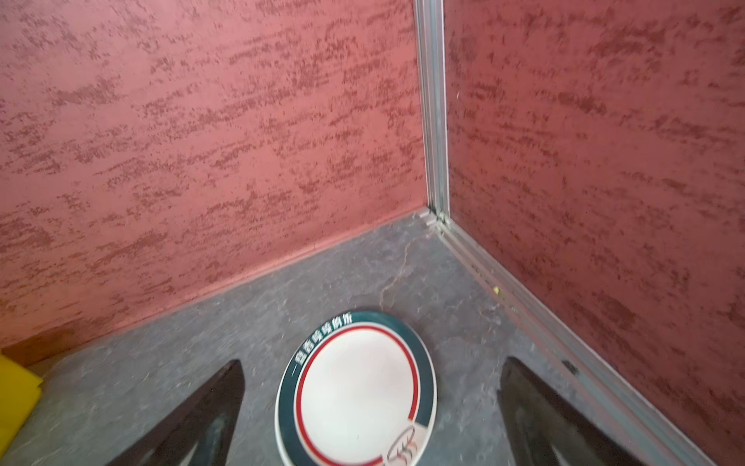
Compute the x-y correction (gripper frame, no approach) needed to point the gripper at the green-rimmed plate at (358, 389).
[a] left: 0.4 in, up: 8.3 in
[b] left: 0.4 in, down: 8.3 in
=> b
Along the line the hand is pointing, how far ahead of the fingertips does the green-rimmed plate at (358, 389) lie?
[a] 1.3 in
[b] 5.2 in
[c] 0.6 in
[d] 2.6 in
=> b
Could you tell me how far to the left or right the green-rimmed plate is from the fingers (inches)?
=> Left: 0.4 in
